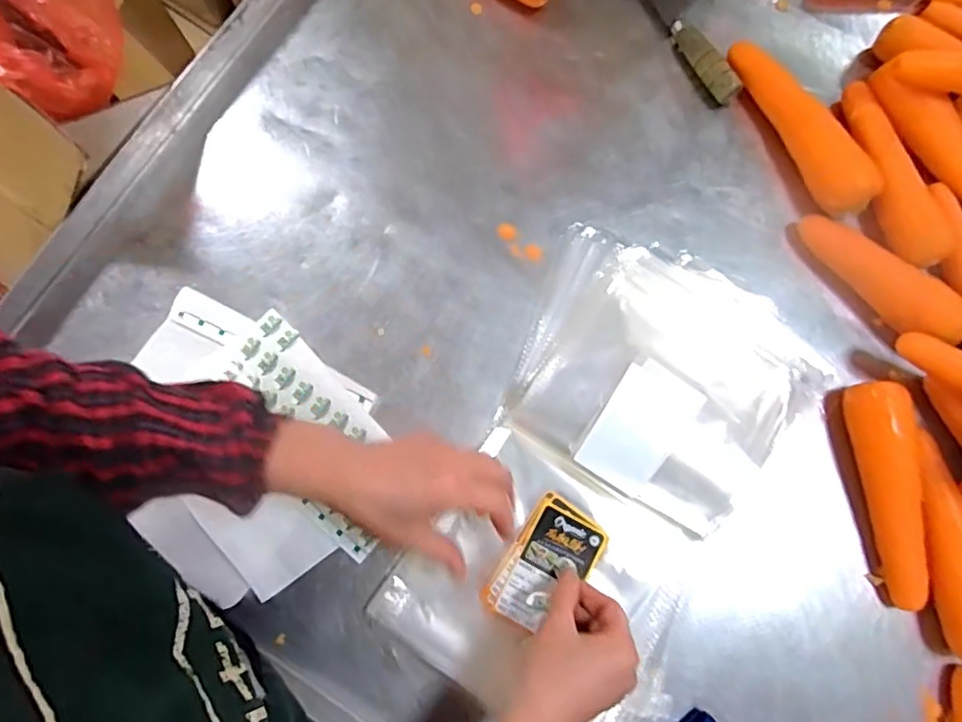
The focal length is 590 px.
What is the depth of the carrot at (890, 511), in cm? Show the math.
Opposite edges: (870, 381), (921, 610)
Actual size ≈ 20.1 cm
Size in the image = √((921 - 870)² + (610 - 381)²) = 235 px
Depth = focal length × actual size / size in the image = 590 × 20.1 / 235 = 50.5 cm
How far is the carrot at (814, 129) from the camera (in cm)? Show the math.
Opposite edges: (730, 46), (864, 209)
Actual size ≈ 20.5 cm
Size in the image = √((864 - 730)² + (209 - 46)²) = 211 px
Depth = focal length × actual size / size in the image = 590 × 20.5 / 211 = 57.3 cm
